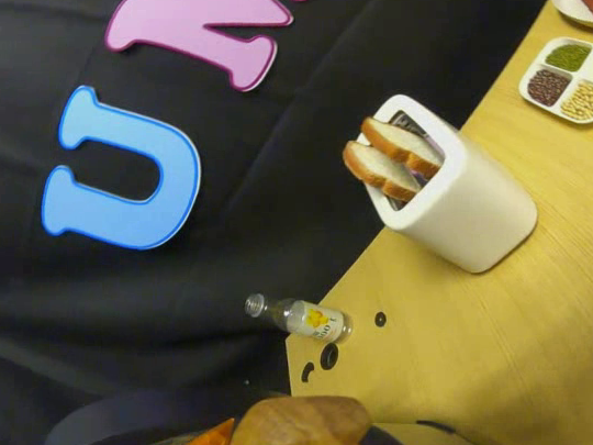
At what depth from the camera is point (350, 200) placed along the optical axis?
701mm

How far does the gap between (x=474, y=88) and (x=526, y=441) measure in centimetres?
63.9

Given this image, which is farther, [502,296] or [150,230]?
[150,230]

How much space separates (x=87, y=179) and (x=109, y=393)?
0.629 meters

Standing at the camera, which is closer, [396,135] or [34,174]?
[396,135]

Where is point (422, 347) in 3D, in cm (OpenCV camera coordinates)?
(18.1, 19.3, 44.4)

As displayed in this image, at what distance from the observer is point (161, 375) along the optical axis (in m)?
0.748

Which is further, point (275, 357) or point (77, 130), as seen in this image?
point (275, 357)

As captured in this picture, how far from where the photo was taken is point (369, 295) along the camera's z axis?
616 millimetres

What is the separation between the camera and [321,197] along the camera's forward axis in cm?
67.6

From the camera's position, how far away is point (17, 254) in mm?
588

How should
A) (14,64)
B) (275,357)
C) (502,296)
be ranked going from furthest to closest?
(275,357)
(14,64)
(502,296)

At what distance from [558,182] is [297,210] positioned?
18.55 inches

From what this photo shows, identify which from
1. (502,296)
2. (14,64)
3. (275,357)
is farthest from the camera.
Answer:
(275,357)

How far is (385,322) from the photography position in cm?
53.8

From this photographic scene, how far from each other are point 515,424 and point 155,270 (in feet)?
2.292

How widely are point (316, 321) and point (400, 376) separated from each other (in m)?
0.176

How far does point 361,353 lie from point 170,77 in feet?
2.014

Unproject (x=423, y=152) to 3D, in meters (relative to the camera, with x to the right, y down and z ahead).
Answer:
(0.137, -0.088, 0.357)

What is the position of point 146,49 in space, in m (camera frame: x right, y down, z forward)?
(-0.234, -0.333, 0.480)

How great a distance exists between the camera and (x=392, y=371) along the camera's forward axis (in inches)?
18.48

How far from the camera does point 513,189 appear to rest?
1.068 feet

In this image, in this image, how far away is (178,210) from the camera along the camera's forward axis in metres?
0.621
